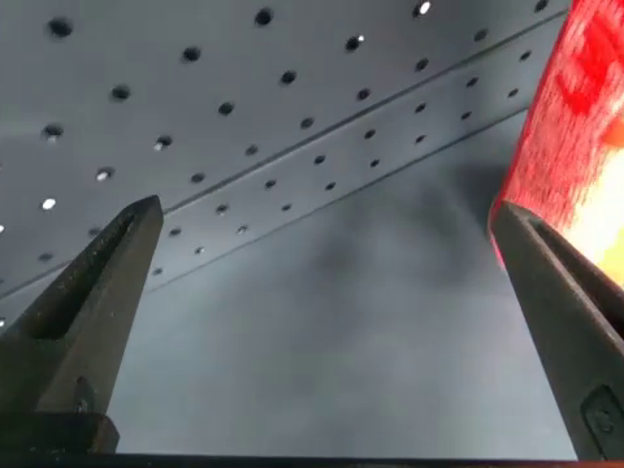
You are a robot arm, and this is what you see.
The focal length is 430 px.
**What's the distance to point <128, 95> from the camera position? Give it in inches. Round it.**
5 inches

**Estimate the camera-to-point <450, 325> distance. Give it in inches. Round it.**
7 inches

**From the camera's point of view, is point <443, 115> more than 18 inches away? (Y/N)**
N

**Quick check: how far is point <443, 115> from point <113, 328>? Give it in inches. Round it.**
6 inches

